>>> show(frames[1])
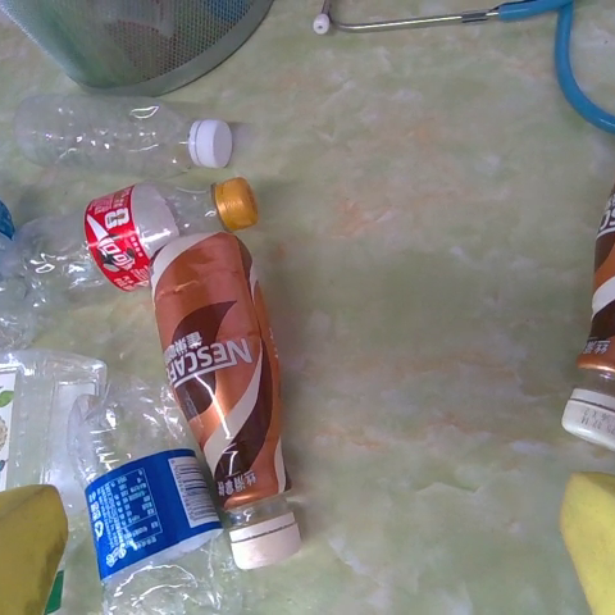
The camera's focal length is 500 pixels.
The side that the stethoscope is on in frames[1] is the right.
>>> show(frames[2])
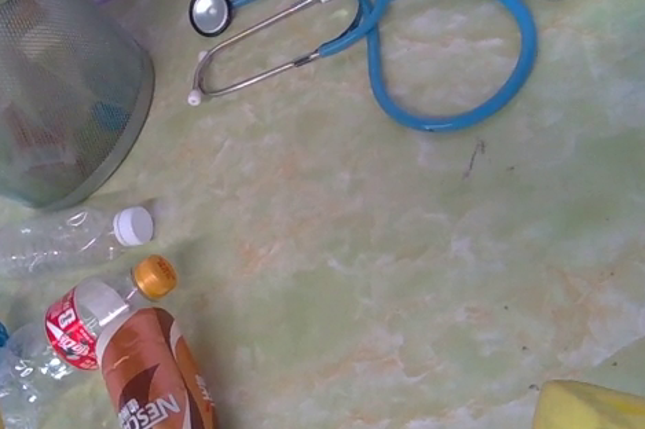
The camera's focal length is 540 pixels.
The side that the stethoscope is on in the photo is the left.
